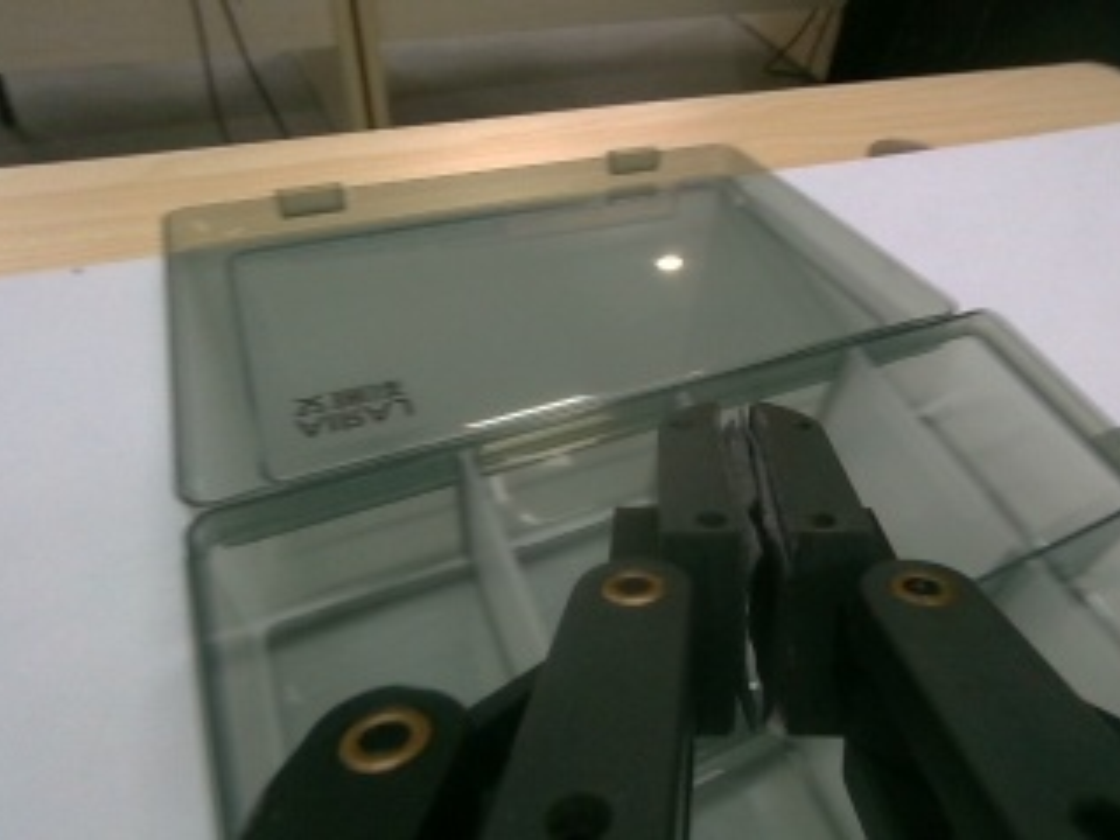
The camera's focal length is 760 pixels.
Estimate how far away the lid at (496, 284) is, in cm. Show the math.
Actual size ≈ 21.1 cm
Edges: (174, 362), (818, 208)
Size in pixels = √((818 − 174)² + (362 − 208)²) = 662 px
Depth = focal length × actual size ÷ size in pixels = 760 × 21.1 ÷ 662 = 24.2 cm
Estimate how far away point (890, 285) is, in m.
0.244
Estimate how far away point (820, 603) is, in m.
0.077
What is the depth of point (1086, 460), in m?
0.186
